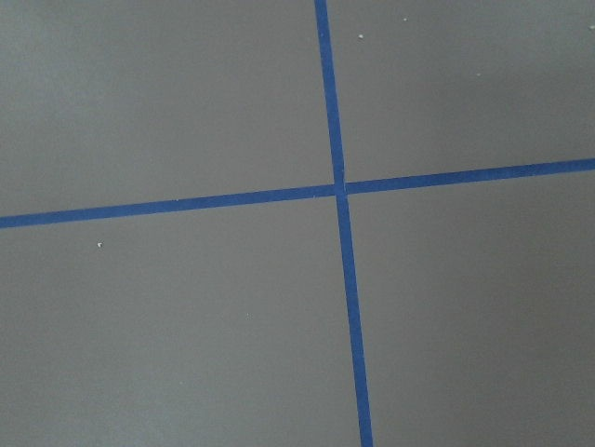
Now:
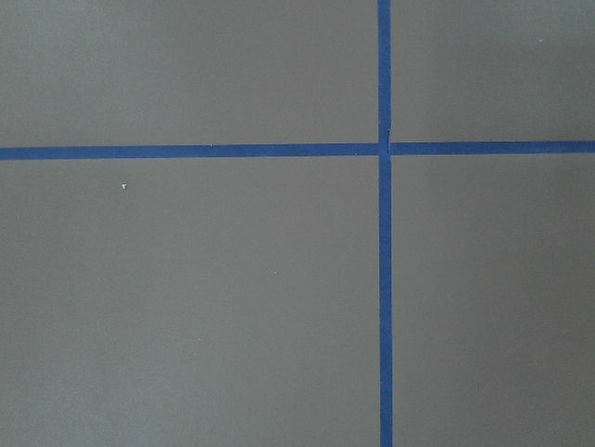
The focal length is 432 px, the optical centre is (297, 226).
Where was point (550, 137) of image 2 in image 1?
[498, 163]
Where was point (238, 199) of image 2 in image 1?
[207, 249]
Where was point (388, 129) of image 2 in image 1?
[342, 171]
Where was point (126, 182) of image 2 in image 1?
[102, 240]
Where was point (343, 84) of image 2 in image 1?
[296, 132]
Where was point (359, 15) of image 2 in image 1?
[305, 67]
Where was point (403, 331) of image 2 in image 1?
[376, 362]
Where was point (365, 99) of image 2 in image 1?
[318, 144]
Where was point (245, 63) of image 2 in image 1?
[203, 121]
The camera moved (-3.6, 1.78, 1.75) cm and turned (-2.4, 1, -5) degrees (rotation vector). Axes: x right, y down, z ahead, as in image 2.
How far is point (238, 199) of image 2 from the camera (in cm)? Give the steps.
In image 1: (207, 249)
Lens distortion: small
Corrected for the turn = (207, 249) rotated by (2.4, -1, 5) degrees = (198, 223)
Disparity in x = 198 - 238 = -40 px
Pixels from centre = 198 - 297 = -99 px
Depth = (focal length * move right - pixels from centre * move ahead) / disparity = (432 * (-3.6) - (-99) * 1.75) / (-40) = (-1555.2 - (-173.25)) / (-40) = -1381.95 / (-40) = 34.5 cm
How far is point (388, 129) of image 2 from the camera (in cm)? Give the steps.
In image 1: (342, 171)
Lens distortion: small
Corrected for the turn = (342, 171) rotated by (2.4, -1, 5) degrees = (340, 156)
Disparity in x = 340 - 388 = -48 px
Pixels from centre = 340 - 297 = 43 px
Depth = (focal length * move right - pixels from centre * move ahead) / disparity = (432 * (-3.6) - 43 * 1.75) / (-48) = (-1555.2 - 75.25) / (-48) = -1630.45 / (-48) = 34.0 cm
